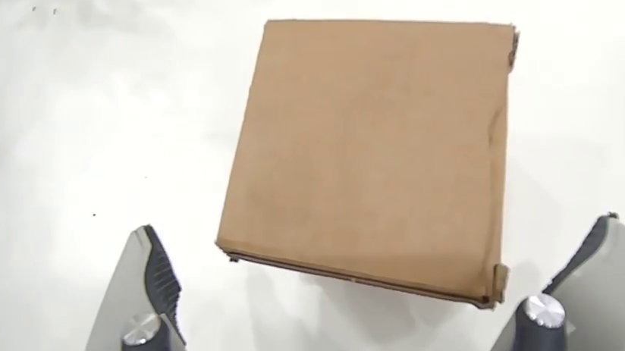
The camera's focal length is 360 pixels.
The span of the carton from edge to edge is 0.08 m.
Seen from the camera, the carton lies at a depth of 0.11 m.
